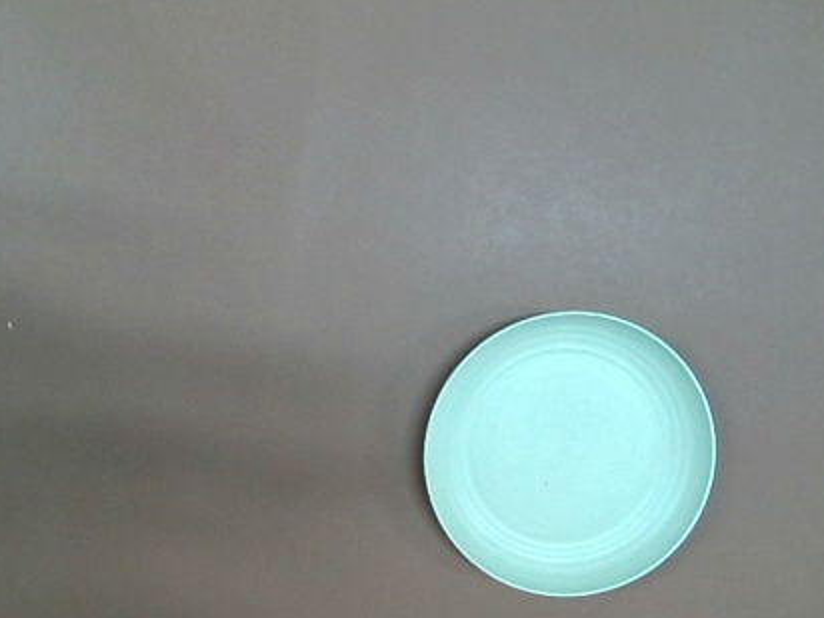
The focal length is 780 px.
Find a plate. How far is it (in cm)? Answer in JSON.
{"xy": [569, 439], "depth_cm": 60.8}
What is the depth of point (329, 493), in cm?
61.9
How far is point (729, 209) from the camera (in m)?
0.588
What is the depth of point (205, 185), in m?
0.589
